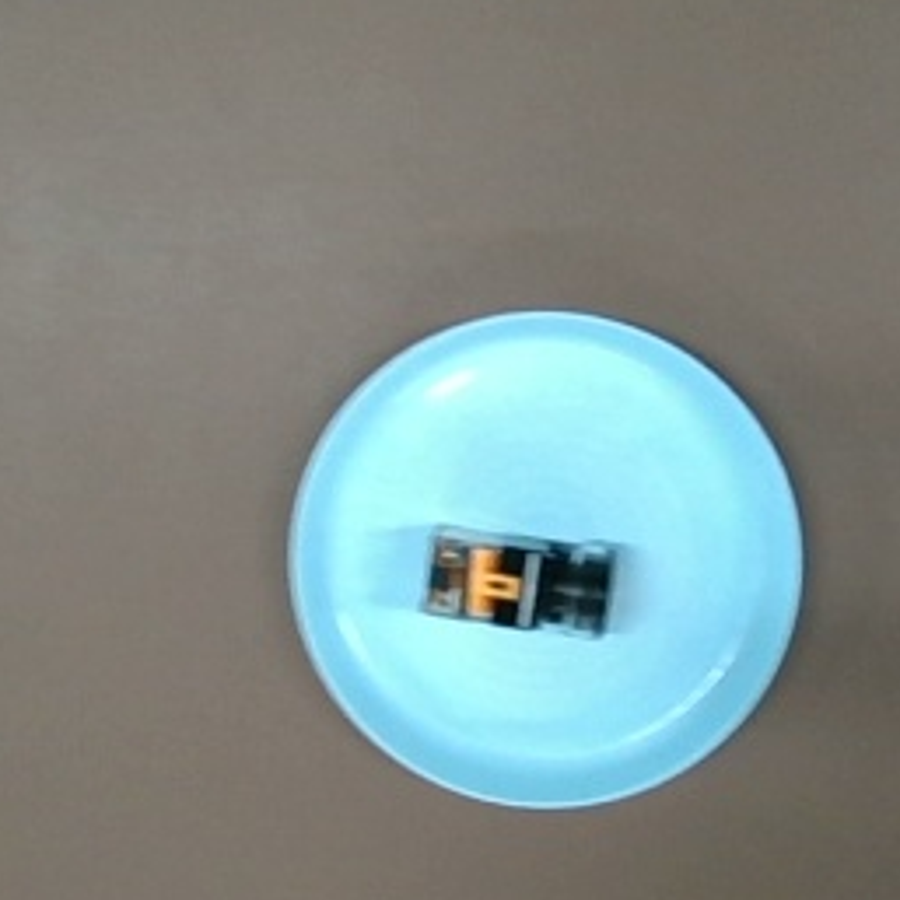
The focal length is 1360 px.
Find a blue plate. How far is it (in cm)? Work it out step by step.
Location: (544, 425)
Edges: (292, 560), (800, 560)
Size in the image = 800 − 292 = 508 px
Physical size ≈ 18.7 cm
Depth = focal length × physical size ÷ size in the image = 1360 × 18.7 ÷ 508 = 50.1 cm
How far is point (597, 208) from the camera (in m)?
0.496
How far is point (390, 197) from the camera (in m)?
0.507
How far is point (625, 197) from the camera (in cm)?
49.4
